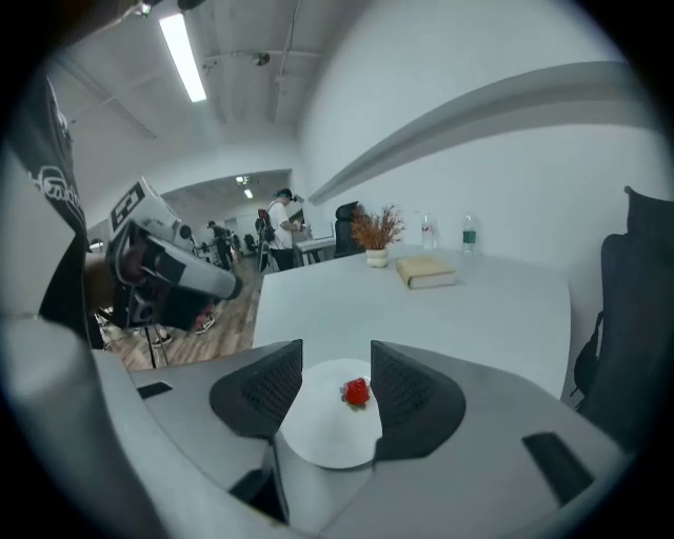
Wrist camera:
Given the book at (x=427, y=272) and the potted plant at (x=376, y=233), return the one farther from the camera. The potted plant.
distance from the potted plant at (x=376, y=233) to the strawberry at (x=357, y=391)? 1.9 ft.
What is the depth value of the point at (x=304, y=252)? 6.0 ft.
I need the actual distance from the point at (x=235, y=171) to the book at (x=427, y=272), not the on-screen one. 10.4 ft.
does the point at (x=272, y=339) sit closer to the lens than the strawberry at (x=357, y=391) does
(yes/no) No.
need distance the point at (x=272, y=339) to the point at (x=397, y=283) 1.3 ft.
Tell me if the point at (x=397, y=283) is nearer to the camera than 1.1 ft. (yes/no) No.
